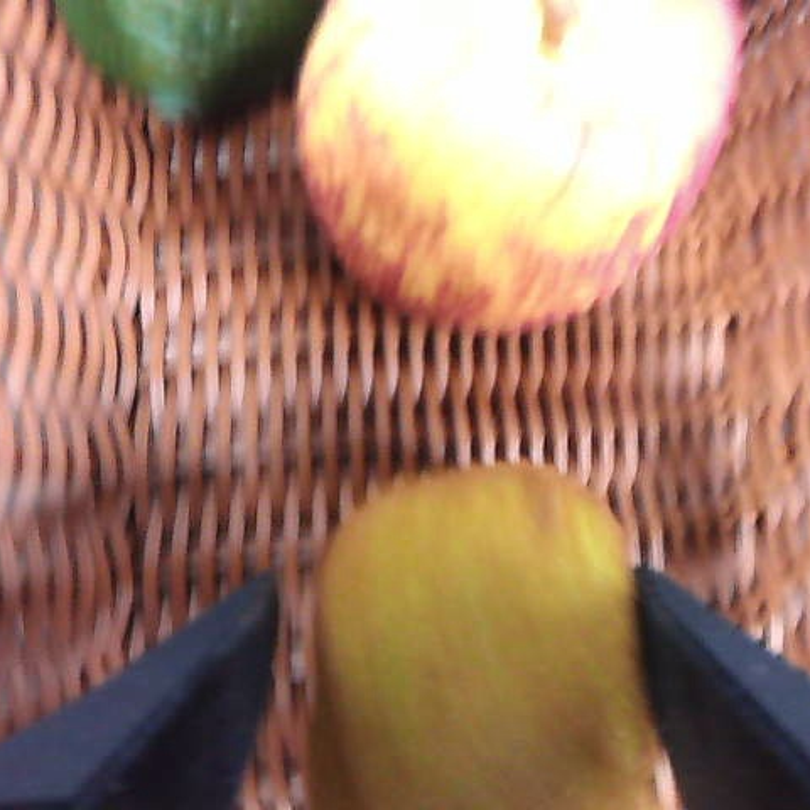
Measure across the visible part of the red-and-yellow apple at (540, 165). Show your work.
Real size ≈ 6.5 cm
Opposite edges: (301, 165), (712, 165)
Size in the image = 712 - 301 = 411 px
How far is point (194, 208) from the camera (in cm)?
16.3
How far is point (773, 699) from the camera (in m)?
0.082
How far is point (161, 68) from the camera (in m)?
0.137
